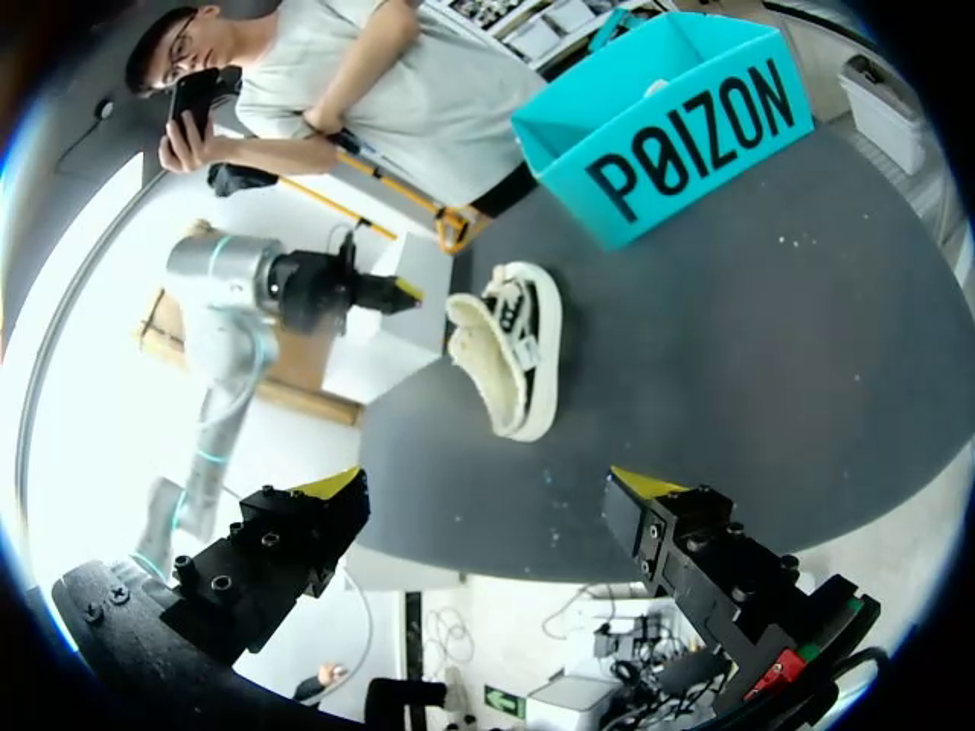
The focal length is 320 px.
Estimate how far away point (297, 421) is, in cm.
141.7
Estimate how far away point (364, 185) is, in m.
1.937
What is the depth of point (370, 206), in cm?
204.4
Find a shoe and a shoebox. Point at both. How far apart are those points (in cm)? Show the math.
Shoe: at (512, 352), depth ≈ 36.6 cm
Shoebox: at (686, 122), depth ≈ 22.1 cm
Gap in the image plane ≈ 30.5 cm
Depth gap = 36.6 - 22.1 = 14.5 cm
Straight-line distance = √(gap in the image plane² + depth gap²) = √(30.5² + 14.5²) = 33.8 cm
